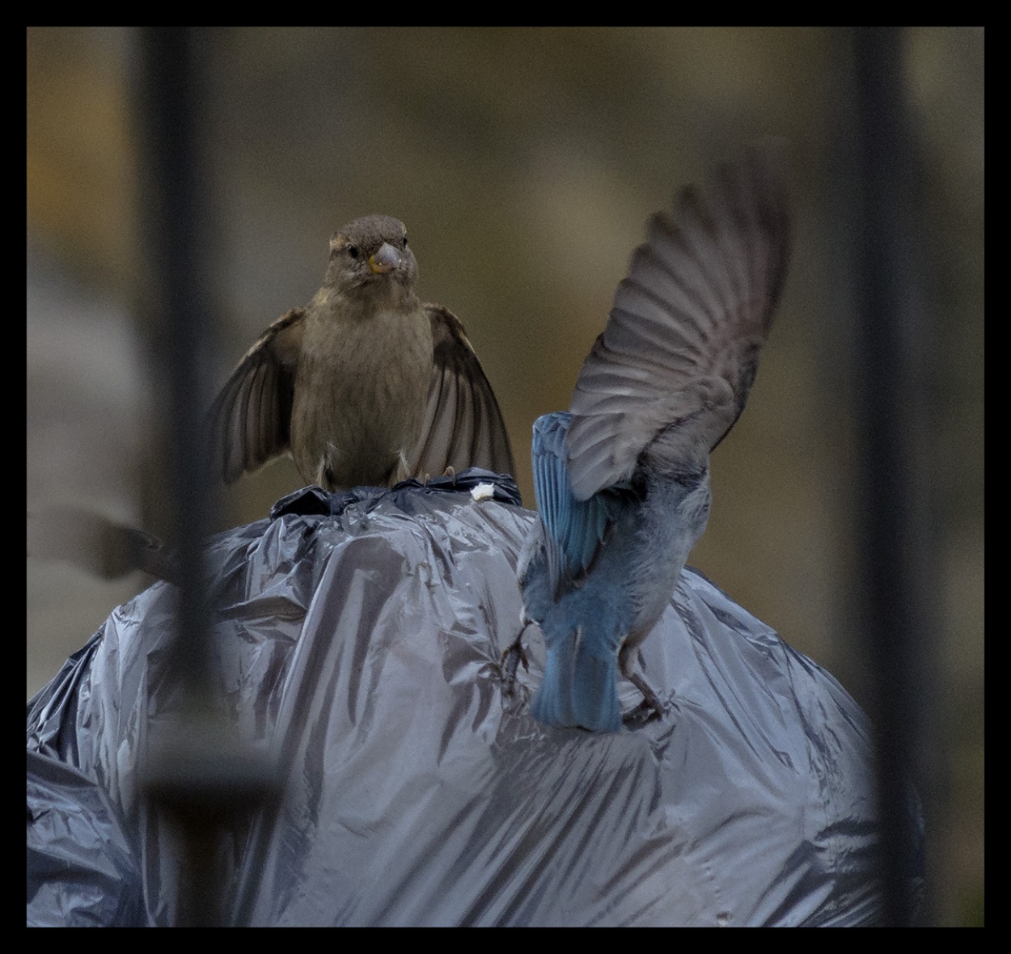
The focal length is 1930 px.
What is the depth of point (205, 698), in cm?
45.4
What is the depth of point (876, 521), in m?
0.445
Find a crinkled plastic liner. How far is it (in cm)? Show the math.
Pixel: (453, 745)
Endpoints: (28, 708), (872, 787)
Span in pixels = √((872 − 28)² + (787 − 708)²) = 848 px
True span ≈ 31.0 cm
Depth = focal length × true span / span in pixels = 1930 × 31.0 / 848 = 70.6 cm
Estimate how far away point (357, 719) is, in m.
0.700
